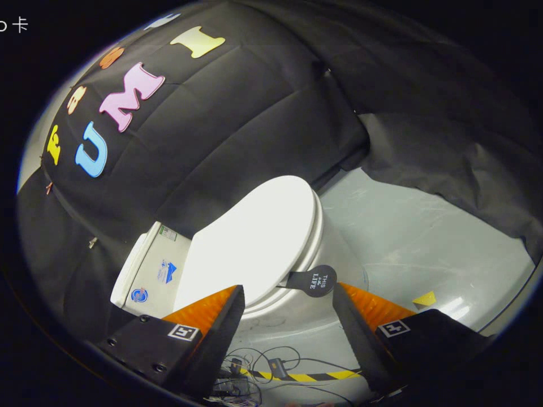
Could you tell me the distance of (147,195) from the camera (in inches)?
34.02

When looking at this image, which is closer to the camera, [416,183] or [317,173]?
[416,183]

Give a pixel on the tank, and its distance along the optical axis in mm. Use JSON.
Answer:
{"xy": [152, 271], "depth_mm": 436}

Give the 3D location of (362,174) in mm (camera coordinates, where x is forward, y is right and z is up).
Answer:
(1032, 565, 210)

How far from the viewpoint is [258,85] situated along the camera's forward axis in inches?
25.64

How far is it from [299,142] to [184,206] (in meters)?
0.740

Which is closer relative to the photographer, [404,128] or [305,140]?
[404,128]

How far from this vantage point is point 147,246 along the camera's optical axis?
474 millimetres

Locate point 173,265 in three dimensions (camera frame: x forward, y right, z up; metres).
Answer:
(0.513, -0.336, -0.236)

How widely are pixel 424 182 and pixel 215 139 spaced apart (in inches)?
39.86

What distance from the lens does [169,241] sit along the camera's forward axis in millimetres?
567

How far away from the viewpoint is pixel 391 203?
73.6 centimetres

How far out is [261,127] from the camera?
0.785 m

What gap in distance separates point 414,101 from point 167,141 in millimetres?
1060

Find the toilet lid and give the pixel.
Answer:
(253, 239)

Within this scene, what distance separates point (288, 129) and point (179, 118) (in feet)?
1.761

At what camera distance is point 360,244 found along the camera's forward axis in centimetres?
70.0

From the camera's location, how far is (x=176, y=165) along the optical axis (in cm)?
81.4

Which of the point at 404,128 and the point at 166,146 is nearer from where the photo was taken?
the point at 404,128
